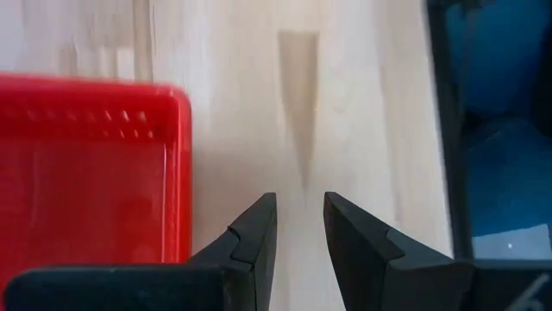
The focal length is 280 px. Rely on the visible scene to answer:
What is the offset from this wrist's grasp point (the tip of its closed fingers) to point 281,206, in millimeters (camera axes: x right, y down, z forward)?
(-8, 13, 77)

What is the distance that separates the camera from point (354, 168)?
20.3 centimetres

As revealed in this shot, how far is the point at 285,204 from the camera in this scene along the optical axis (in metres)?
0.187

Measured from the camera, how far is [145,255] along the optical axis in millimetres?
159

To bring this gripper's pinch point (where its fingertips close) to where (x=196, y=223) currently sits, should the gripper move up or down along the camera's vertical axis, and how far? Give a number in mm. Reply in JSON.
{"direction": "down", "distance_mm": 21}

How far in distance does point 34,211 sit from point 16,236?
1.4cm

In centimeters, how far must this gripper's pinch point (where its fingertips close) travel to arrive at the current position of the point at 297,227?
8.3

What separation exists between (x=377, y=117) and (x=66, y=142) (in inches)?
7.95

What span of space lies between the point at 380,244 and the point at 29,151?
17.8cm

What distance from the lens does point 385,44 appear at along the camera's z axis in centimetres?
21.9

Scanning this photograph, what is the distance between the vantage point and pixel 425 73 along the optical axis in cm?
22.7

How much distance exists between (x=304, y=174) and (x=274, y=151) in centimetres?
2.6

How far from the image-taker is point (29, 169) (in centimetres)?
14.7

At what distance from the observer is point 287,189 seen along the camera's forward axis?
18.8 centimetres

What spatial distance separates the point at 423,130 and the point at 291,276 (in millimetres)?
152

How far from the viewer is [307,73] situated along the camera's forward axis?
19.9 centimetres

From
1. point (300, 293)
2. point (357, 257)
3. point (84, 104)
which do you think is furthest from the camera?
point (300, 293)

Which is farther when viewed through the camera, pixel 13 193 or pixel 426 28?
pixel 426 28

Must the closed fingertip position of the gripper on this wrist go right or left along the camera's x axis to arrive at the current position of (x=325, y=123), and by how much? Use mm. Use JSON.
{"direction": "right", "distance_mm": 24}

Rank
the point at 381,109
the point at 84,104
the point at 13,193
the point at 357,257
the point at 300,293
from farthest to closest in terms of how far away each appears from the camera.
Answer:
the point at 381,109 > the point at 300,293 > the point at 13,193 > the point at 84,104 > the point at 357,257

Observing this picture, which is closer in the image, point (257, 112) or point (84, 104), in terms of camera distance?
point (84, 104)

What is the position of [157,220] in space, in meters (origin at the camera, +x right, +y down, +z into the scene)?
(-0.070, 0.036, 0.162)

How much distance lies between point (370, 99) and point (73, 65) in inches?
7.67

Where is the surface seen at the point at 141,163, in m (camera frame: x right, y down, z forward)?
(-0.079, 0.003, 0.162)

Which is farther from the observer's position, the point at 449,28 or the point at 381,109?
the point at 449,28

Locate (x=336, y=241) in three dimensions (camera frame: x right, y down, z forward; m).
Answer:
(0.019, 0.027, 0.089)

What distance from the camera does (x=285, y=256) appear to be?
0.185 metres
